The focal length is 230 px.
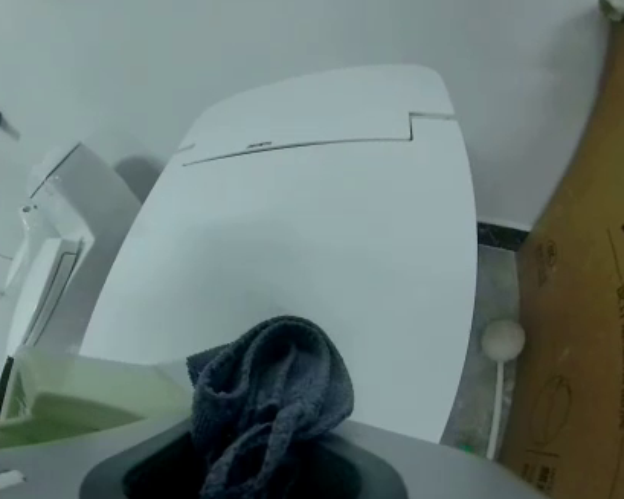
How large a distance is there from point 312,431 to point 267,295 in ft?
0.367

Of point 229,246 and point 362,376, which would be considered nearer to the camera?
point 362,376

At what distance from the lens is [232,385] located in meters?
0.073

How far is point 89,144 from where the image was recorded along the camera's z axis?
66.3 cm

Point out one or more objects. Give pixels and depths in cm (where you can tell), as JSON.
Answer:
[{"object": "bunched cloth", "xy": [267, 392], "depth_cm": 7.4}, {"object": "green brush", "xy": [64, 408]}]

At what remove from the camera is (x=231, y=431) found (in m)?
0.063

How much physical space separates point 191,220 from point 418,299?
0.769ft

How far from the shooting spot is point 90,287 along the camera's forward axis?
1.672 ft

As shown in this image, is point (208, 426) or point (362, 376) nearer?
point (208, 426)

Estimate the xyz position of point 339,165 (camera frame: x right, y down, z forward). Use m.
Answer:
(0.028, -0.079, 0.224)

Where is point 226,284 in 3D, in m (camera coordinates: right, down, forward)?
(-0.071, 0.029, 0.183)

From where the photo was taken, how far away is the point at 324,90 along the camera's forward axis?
1.014ft

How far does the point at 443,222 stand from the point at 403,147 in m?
0.089

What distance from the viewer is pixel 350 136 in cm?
24.2

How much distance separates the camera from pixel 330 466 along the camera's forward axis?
0.057m

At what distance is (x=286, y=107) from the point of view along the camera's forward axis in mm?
312

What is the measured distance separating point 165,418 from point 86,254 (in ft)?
2.486

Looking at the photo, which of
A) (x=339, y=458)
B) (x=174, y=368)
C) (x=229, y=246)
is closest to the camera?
(x=339, y=458)
